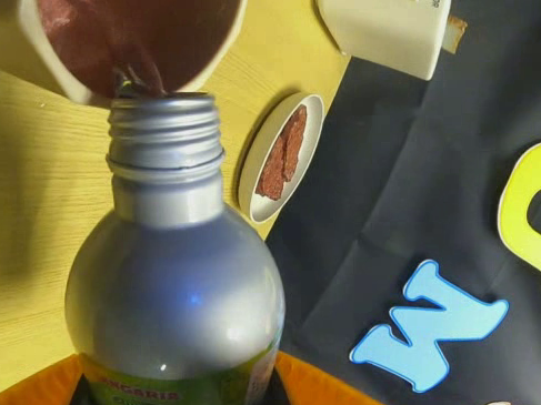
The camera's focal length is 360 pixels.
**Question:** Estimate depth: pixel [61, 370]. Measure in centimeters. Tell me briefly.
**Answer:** Depth: 10.6 cm.

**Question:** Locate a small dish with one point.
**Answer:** [282, 157]

